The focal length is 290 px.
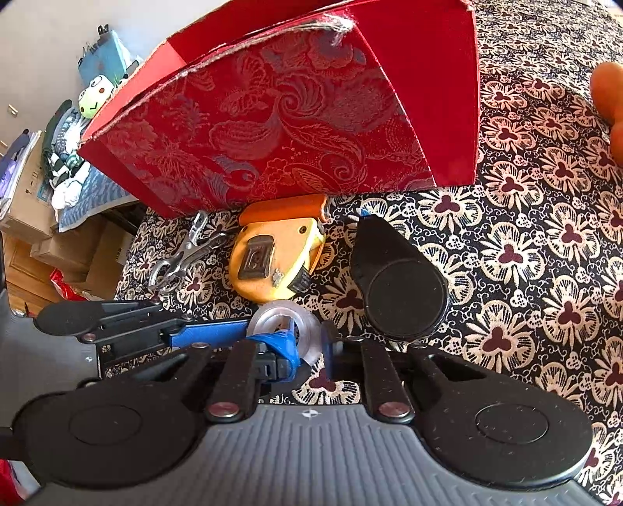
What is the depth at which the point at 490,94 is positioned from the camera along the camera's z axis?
183 mm

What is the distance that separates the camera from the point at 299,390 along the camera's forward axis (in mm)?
158

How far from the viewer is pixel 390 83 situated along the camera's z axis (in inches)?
4.29

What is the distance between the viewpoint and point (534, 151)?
0.490 feet

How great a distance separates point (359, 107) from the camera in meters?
0.124

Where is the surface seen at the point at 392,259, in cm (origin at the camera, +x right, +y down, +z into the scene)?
(4.3, 0.3, 15.2)

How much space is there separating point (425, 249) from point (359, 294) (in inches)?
1.84

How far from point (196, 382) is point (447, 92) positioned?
0.483ft

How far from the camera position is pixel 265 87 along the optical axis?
12.0cm

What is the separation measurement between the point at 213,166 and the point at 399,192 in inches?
4.90

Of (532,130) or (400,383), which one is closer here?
(400,383)

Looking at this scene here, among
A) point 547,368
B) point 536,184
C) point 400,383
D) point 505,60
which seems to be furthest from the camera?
point 505,60

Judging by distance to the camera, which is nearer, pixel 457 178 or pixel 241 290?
pixel 457 178

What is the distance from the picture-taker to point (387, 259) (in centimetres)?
15.3

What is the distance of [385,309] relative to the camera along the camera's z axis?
0.464ft

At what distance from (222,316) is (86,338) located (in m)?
0.103

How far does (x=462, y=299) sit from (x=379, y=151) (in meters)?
0.092

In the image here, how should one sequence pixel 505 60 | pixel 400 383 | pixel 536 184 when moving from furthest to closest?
1. pixel 505 60
2. pixel 536 184
3. pixel 400 383

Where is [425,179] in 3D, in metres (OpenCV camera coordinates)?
(0.069, -0.045, 0.163)

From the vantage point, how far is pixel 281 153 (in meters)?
0.165

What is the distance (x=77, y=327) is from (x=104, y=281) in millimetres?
1123

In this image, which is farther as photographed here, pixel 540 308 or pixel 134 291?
pixel 134 291

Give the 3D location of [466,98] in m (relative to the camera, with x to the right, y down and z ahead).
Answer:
(0.071, -0.071, 0.106)
